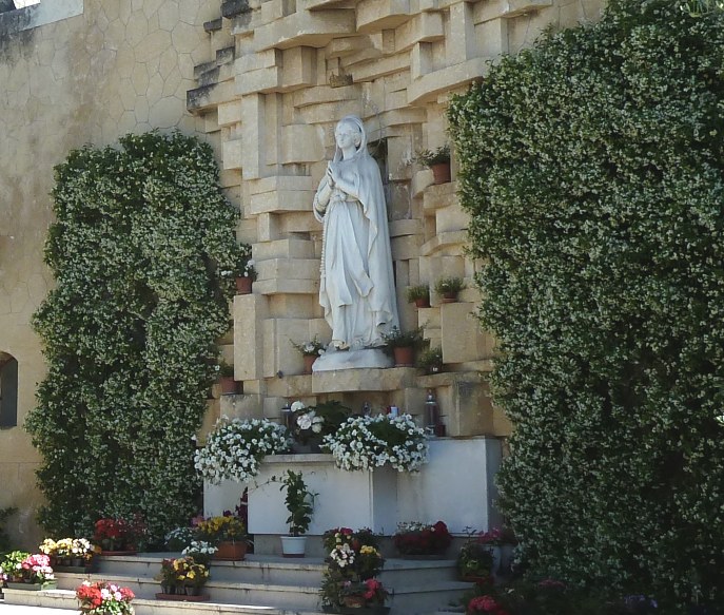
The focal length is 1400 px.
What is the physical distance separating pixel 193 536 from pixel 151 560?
479mm

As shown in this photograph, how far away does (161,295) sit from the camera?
15766 millimetres

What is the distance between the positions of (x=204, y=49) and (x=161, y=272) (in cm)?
270

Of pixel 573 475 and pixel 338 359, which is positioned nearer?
pixel 573 475

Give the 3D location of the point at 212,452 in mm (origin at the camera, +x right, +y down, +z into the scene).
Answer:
(-1519, 1465, 14211)

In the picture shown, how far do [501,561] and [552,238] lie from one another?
294 cm

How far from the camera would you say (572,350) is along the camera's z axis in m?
12.0

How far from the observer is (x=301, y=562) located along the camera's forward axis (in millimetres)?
12805

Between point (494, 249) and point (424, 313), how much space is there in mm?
1527

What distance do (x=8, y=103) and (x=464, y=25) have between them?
728 cm

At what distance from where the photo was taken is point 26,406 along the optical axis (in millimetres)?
17375

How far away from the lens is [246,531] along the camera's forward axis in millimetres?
14266

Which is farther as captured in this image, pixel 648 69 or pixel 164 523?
pixel 164 523

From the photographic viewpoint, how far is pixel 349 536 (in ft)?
39.4

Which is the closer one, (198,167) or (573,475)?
(573,475)

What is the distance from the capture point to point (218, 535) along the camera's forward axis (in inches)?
532

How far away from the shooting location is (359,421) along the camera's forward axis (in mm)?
13336

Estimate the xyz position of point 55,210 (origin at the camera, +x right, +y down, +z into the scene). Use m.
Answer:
(-3.67, -1.16, 16.77)

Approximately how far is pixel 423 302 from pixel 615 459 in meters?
3.10

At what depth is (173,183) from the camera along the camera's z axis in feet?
52.0

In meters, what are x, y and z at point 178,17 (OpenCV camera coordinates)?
(-2.16, -3.42, 16.52)
